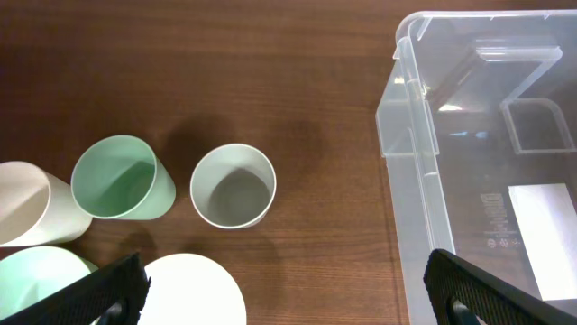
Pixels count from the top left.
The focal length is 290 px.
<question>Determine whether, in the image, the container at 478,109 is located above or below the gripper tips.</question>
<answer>Above</answer>
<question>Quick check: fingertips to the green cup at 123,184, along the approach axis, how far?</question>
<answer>Approx. 21.1 cm</answer>
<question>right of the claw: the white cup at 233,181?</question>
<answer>No</answer>
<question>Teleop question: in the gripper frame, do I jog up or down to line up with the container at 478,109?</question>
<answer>Down</answer>
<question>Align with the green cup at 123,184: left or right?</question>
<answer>Left</answer>
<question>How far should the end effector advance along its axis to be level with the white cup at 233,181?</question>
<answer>Approx. 23.1 cm</answer>
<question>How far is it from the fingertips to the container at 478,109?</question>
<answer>Approx. 39.6 cm</answer>
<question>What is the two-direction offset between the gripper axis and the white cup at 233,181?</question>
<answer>6.7 cm to the left and 10.0 cm down</answer>
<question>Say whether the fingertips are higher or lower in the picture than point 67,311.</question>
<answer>Higher</answer>
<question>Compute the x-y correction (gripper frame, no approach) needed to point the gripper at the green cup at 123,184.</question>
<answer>18.7 cm to the left and 9.3 cm down</answer>
